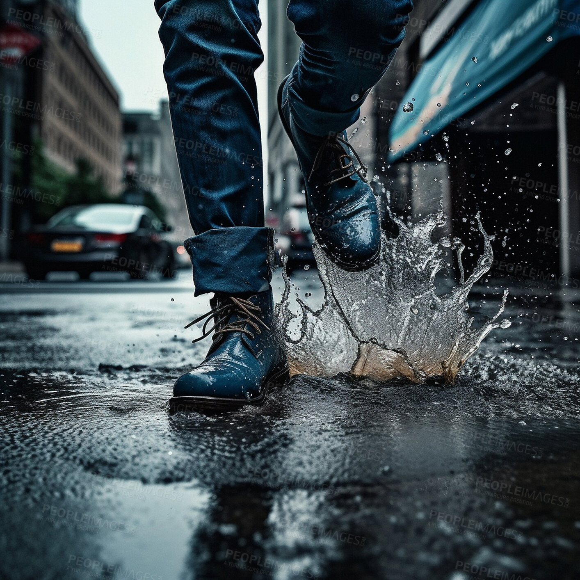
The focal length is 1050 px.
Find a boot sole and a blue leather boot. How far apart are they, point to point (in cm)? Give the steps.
Boot sole: pixel (313, 228), depth ≈ 163.5 cm
Blue leather boot: pixel (335, 192), depth ≈ 161.2 cm
Offset across the image ≈ 6.3 cm
Depth offset = 163.5 − 161.2 = 2.3 cm
Distance = √(offset across the image² + depth offset²) = √(6.3² + 2.3²) = 6.7 cm
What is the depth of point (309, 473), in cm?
107.4
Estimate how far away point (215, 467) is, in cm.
108.8
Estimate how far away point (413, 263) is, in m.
1.684
